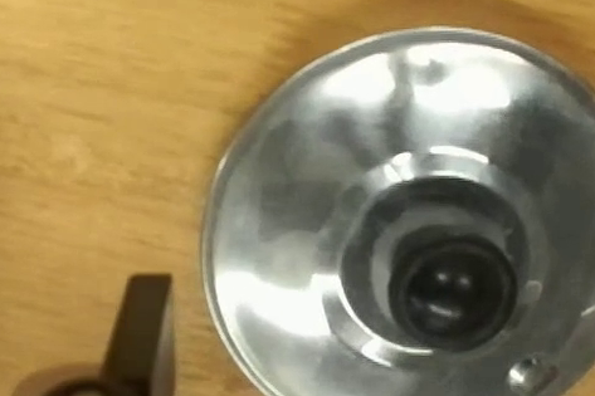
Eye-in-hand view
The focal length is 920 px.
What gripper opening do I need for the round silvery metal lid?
0.096 m
